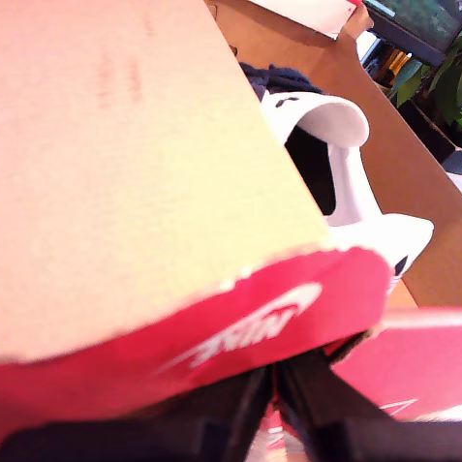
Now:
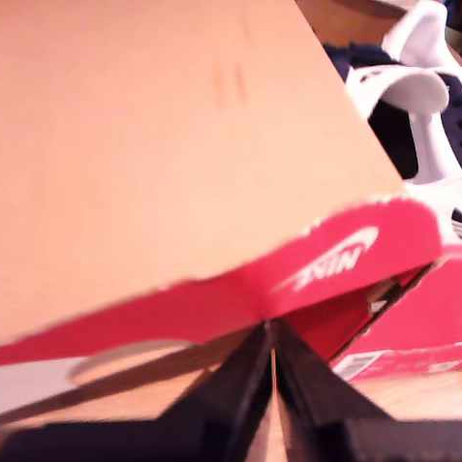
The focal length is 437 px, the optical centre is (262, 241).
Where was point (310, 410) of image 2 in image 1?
on the gripper
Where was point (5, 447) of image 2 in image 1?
on the gripper
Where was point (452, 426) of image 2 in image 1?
on the gripper
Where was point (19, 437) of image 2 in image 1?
on the gripper
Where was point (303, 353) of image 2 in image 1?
on the gripper
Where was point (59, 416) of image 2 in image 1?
out of view
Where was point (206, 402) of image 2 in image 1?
on the gripper
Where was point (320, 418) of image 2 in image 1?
on the gripper
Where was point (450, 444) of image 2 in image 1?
on the gripper
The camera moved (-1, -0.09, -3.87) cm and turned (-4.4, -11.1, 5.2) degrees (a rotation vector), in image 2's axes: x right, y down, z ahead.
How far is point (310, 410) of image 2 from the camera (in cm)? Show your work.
Match in image 1: it moves with the camera, so can't triangulate
Estimated depth ≈ 8.2 cm
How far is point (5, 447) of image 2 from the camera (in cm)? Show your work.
Match in image 1: it moves with the camera, so can't triangulate
Estimated depth ≈ 5.5 cm
